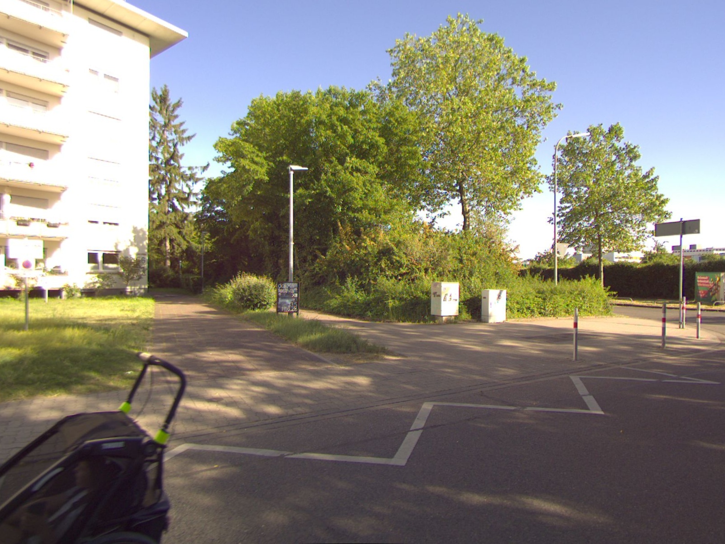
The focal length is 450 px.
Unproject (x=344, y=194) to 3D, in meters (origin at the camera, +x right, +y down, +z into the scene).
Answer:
(-0.83, -3.46, 20.84)

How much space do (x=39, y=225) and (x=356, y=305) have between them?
1914 cm

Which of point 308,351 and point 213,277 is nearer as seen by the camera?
point 308,351

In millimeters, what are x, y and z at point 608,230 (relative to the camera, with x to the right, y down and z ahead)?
(17566, -2863, 32054)

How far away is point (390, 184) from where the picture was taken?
33.1 metres

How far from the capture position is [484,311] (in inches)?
579

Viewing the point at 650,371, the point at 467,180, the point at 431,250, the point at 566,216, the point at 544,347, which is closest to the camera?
the point at 650,371

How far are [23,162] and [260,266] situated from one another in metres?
17.4

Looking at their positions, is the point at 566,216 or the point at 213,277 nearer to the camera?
the point at 566,216

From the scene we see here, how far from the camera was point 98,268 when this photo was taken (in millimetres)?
28102

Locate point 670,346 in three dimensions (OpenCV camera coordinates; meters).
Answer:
(6.60, 1.54, 9.62)

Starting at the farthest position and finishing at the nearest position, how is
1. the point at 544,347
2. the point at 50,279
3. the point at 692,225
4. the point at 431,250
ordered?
the point at 50,279 → the point at 431,250 → the point at 692,225 → the point at 544,347

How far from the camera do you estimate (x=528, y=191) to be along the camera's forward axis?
28.3 m

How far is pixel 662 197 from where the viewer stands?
28862mm

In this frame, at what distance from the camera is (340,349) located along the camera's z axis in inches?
346

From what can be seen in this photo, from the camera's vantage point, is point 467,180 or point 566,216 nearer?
point 467,180

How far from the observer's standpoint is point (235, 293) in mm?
16319

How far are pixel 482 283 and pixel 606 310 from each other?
640 centimetres

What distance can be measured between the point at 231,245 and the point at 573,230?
86.0 ft

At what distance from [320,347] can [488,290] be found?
7.60 m

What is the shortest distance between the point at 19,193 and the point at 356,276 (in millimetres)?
20235

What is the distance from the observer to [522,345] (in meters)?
9.41

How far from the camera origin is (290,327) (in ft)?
34.7
